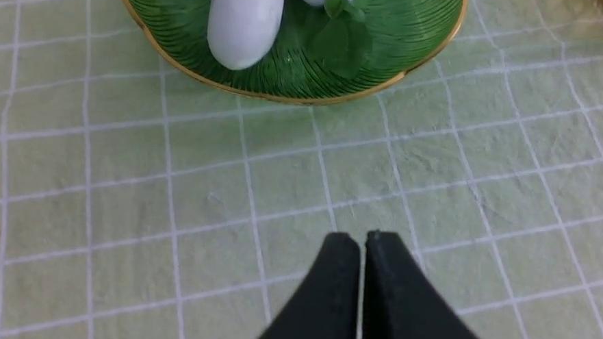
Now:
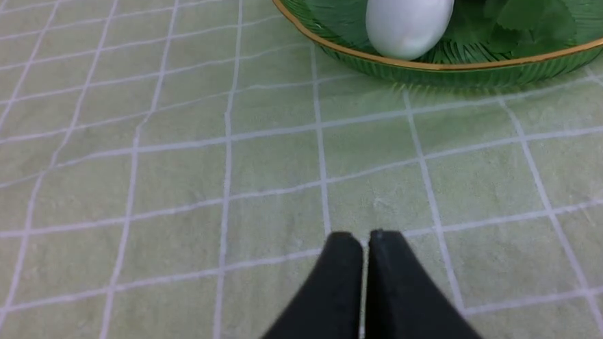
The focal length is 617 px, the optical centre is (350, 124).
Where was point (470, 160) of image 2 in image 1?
[280, 162]
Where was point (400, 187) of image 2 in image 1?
[227, 183]
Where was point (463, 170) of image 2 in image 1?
[274, 170]
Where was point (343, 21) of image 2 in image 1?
[187, 8]
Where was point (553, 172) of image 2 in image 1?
[336, 175]
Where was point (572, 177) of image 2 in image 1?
[348, 180]
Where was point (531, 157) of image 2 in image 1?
[323, 162]
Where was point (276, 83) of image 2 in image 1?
[127, 71]
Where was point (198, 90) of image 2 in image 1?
[54, 70]
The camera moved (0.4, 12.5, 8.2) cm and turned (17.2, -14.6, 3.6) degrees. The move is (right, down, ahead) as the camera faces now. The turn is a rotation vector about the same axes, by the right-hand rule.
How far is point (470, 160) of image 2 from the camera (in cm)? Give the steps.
Same point in image 1: (280, 162)
Lens distortion: small
Corrected for the turn = (280, 162) rotated by (-17.2, 14.6, -3.6) degrees = (449, 359)
Shift in y = 359 - 160 = 199 px
Pixels from centre = 359 - 124 = 235 px
Depth = (focal length * move down - pixels from centre * move ahead) / shift = (617 * 12.5 - 235 * 8.2) / 199 = (7712.5 - 1927) / 199 = 5785.5 / 199 = 29.1 cm
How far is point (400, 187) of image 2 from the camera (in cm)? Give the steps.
Same point in image 1: (227, 183)
Lens distortion: small
Corrected for the turn = (227, 183) rotated by (-17.2, 14.6, -3.6) degrees = (394, 383)
Shift in y = 383 - 187 = 196 px
Pixels from centre = 383 - 124 = 259 px
Depth = (focal length * move down - pixels from centre * move ahead) / shift = (617 * 12.5 - 259 * 8.2) / 196 = (7712.5 - 2123.8) / 196 = 5588.7 / 196 = 28.5 cm
